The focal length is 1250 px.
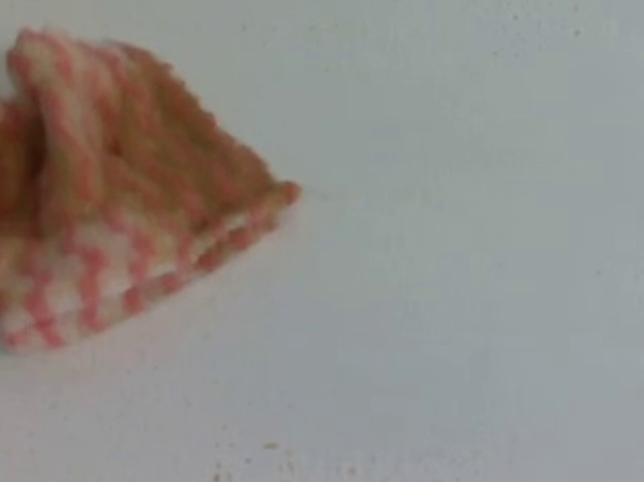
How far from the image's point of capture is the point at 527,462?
36.7 cm

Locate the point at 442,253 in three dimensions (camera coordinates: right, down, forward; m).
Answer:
(0.040, 0.004, 0.411)

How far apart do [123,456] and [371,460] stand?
7.3cm

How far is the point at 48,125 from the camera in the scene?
1.409ft

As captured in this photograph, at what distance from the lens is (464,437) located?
0.37 metres

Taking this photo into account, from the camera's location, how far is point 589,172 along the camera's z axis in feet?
1.40

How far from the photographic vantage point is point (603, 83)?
45.0 cm

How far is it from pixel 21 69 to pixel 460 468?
20.5 centimetres

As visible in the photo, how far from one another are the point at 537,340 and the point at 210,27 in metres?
0.18

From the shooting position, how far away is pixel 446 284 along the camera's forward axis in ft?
1.33

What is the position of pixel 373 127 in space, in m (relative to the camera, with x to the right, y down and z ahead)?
(0.018, -0.041, 0.444)

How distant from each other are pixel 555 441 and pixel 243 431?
9.3cm

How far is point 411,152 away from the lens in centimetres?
43.7

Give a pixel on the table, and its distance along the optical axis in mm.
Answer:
(611, 102), 445 mm

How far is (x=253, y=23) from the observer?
1.572ft

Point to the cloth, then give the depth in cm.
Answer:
(110, 187), 41.5 cm
